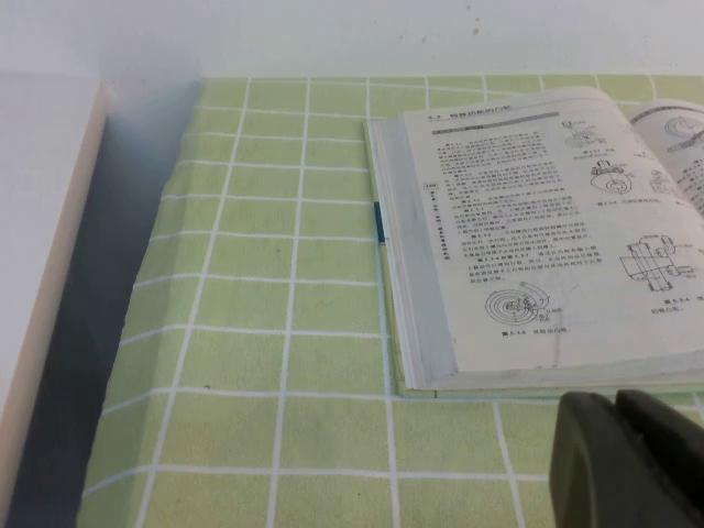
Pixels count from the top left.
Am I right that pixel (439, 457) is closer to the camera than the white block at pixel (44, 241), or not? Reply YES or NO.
YES.
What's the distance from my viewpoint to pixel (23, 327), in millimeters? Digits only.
328
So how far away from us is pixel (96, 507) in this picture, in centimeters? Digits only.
26.0
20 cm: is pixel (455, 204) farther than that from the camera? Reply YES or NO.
YES.
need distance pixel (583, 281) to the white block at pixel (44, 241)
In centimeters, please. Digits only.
29.3
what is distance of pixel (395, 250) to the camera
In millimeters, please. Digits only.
386
